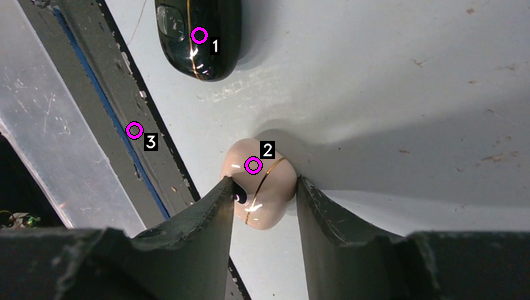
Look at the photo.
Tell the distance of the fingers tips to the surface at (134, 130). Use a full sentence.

From the end effector fingertips to the surface at (134, 130) it is 0.142 metres.

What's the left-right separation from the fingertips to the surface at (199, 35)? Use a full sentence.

The lateral shift required before the jaws line up with the surface at (199, 35) is 0.029 metres left.

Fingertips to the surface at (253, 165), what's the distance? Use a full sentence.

The gap from the gripper tips to the surface at (253, 165) is around 0.014 metres.

